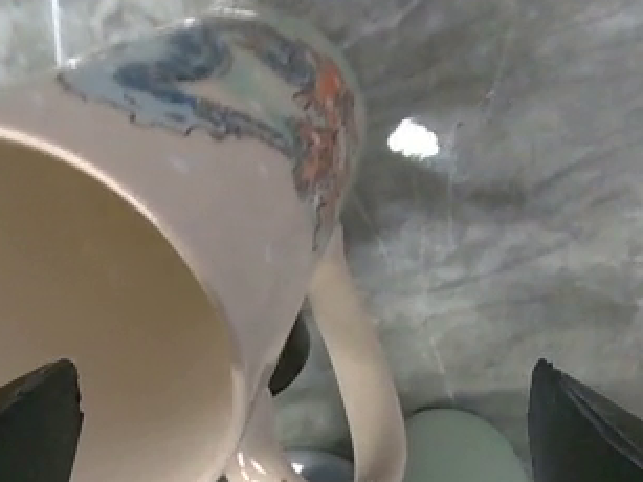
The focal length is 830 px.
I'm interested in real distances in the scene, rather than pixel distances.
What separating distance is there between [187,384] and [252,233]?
0.06 m

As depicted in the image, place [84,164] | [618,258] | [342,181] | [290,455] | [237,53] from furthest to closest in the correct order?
[290,455], [618,258], [342,181], [237,53], [84,164]

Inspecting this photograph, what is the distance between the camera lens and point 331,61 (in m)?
0.25

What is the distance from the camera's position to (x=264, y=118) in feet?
0.61

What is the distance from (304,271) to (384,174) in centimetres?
10.1

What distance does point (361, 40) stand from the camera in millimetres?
257

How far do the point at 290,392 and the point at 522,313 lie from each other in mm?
102

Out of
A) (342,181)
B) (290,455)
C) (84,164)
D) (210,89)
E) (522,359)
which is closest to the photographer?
(84,164)

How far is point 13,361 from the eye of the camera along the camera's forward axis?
0.652 feet

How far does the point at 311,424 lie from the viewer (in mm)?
336

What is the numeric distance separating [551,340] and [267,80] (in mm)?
146

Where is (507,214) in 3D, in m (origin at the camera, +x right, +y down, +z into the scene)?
(0.061, -0.008, 0.270)

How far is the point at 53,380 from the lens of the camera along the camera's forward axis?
0.14m

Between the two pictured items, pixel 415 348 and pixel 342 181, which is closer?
pixel 342 181

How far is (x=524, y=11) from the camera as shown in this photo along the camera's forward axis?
240mm

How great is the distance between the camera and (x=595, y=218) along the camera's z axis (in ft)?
0.86

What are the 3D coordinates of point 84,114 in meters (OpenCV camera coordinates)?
(-0.043, -0.023, 0.150)

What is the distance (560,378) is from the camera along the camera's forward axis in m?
0.13

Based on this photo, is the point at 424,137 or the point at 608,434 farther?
the point at 424,137

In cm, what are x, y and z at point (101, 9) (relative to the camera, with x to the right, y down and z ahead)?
(-7.3, -7.7, 27.8)

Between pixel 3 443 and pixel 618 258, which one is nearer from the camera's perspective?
pixel 3 443

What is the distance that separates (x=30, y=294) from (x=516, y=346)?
0.551ft

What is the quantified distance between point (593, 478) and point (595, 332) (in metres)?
0.18
